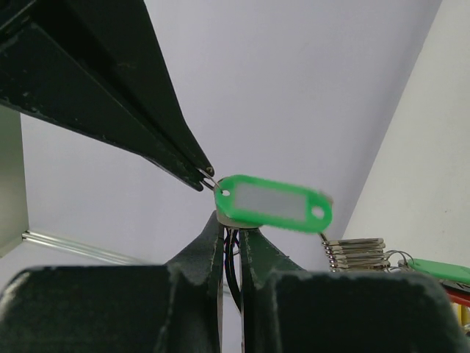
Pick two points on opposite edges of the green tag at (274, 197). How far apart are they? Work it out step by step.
Real span ≈ 1.8 cm
Endpoints: (270, 225), (277, 181)
Span in the image = sqrt((277 - 270)^2 + (225 - 181)^2) = 45 px
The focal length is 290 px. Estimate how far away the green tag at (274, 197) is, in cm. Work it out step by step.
Depth = focal length * real span / span in the image = 290 * 1.8 / 45 = 11.6 cm
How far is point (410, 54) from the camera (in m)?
0.59
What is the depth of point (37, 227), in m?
0.95
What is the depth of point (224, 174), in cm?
76.7
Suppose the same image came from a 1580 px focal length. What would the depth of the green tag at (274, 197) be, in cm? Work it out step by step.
Depth = focal length * real span / span in the image = 1580 * 1.8 / 45 = 63.2 cm
